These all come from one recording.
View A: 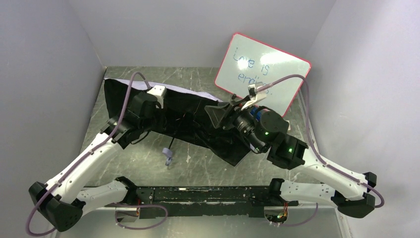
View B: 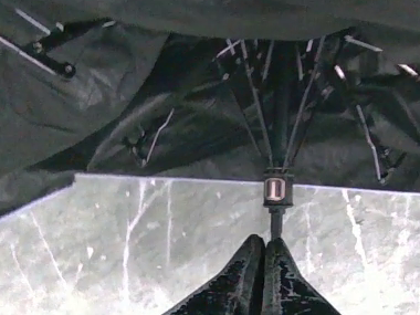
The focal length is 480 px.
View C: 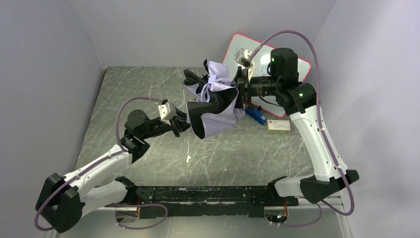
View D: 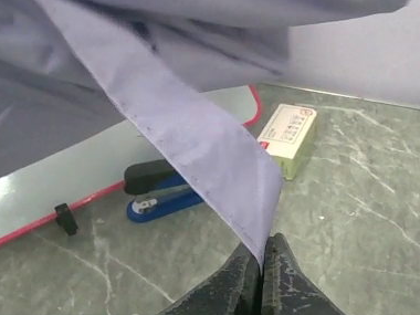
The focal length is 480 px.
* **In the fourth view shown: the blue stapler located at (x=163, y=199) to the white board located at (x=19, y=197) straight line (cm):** 14.8
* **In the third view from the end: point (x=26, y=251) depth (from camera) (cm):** 35.8
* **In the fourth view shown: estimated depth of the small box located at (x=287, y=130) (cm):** 60.5
